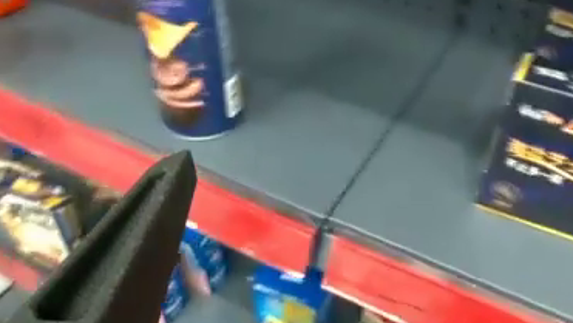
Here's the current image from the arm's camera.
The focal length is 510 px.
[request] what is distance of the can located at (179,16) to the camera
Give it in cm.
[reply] 34.1 cm
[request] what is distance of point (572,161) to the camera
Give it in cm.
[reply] 29.4 cm
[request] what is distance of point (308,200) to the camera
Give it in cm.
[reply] 36.7 cm
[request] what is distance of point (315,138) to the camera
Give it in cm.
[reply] 41.6 cm
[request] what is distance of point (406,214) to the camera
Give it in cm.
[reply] 35.4 cm
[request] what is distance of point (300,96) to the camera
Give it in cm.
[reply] 45.5 cm
